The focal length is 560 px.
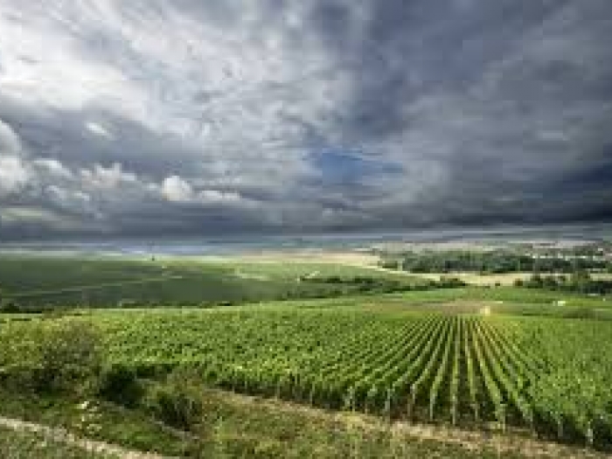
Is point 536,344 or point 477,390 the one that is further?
point 536,344

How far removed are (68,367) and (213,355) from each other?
21628 millimetres

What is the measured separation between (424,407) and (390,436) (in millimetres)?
7464

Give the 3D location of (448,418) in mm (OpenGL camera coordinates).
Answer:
(10567, -14046, -41812)

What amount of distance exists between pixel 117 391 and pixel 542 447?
29.9 m

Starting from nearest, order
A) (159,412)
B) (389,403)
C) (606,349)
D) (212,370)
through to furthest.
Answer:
1. (159,412)
2. (389,403)
3. (212,370)
4. (606,349)

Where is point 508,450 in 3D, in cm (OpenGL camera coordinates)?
(1292, -1412, -3588)

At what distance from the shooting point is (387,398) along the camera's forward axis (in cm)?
4497

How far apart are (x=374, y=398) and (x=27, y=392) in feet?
86.0

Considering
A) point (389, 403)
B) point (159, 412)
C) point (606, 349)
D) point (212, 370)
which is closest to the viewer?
point (159, 412)

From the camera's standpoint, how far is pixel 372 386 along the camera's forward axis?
4725 cm

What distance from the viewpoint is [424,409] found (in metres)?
43.9

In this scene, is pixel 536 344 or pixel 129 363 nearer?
pixel 129 363

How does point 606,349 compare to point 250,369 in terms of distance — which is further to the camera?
point 606,349

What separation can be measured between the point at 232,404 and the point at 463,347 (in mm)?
41167

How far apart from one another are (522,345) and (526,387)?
1052 inches

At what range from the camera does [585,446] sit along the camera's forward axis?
37.3 meters

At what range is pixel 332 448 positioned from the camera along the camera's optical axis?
33719mm

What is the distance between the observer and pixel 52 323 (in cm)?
4925

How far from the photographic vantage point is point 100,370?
4153cm

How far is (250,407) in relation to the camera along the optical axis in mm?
44812

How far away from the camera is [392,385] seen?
162 feet

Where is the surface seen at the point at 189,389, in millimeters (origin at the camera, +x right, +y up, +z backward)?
(-8642, -11847, -41625)
